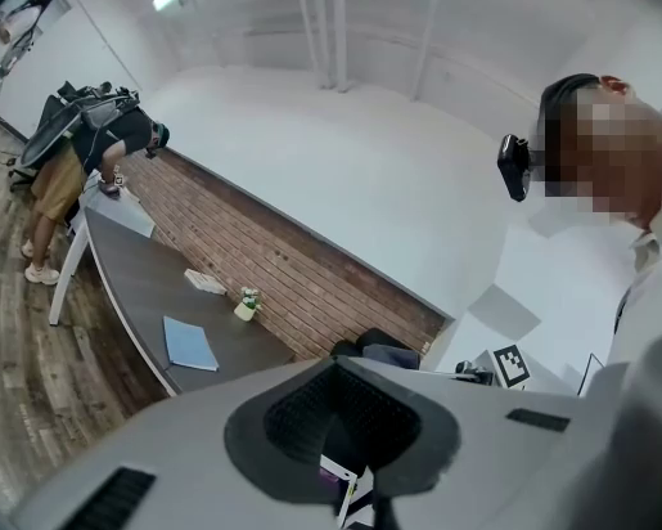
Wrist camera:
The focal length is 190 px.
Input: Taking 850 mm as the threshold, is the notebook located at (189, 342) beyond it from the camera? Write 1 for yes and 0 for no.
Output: 0
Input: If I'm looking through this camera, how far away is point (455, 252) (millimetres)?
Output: 1029 mm
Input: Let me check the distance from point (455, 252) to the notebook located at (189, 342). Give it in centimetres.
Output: 132.6 cm
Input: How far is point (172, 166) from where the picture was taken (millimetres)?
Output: 1620 mm
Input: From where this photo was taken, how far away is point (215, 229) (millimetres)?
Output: 1364 mm
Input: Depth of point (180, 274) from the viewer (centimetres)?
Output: 95.6 cm
